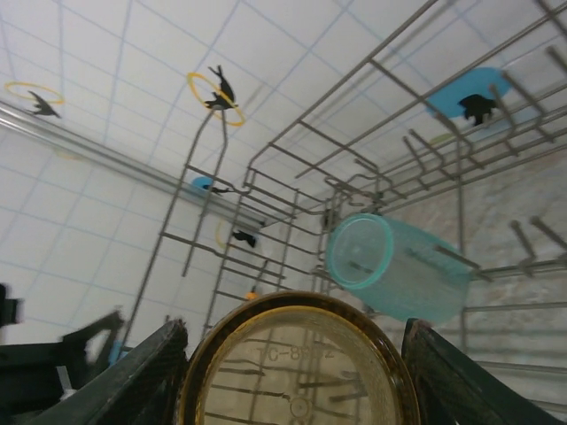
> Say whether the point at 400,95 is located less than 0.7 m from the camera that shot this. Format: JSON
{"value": true}
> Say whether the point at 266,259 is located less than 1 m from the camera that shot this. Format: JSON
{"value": true}
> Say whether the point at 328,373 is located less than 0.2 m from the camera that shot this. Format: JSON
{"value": true}
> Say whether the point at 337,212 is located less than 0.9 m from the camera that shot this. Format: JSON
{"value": true}
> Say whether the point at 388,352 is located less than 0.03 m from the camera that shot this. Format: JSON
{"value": false}
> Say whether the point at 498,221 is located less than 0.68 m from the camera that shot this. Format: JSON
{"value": true}
